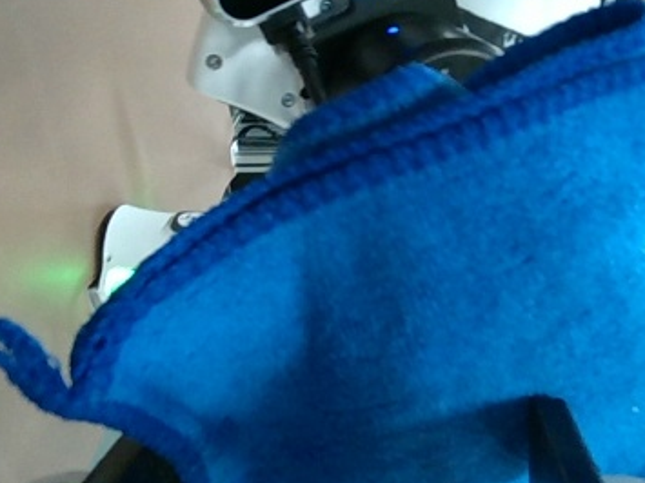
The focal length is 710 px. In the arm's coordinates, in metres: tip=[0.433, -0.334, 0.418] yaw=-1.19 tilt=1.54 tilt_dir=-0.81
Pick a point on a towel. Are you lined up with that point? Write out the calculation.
Towel: pixel (447, 253)
Spot straight below the gripper: (359, 450)
Offset right in the image ~ -0.044 m (as if seen from straight overhead; perspective puts the point's pixel right of the landing spot)
Offset up in the image ~ 0.038 m
Image right, in the arm's axes = (cos(yaw), sin(yaw)) = (cos(-1.19), sin(-1.19)) = (0.372, -0.928)
Image up, in the arm's axes = (-sin(yaw), cos(yaw)) = (0.928, 0.372)
Move = offset right * image right + offset up * image up = -0.044 * (0.372, -0.928) + 0.038 * (0.928, 0.372) = (0.019, 0.055) m
New position = tip + move = (0.433, -0.334) + (0.019, 0.055) = (0.452, -0.279) m
Distance to move = sqrt(0.019**2 + 0.055**2) = 0.058 m
Lined up (within 0.02 m)? 0.058 >= 0.02, so no
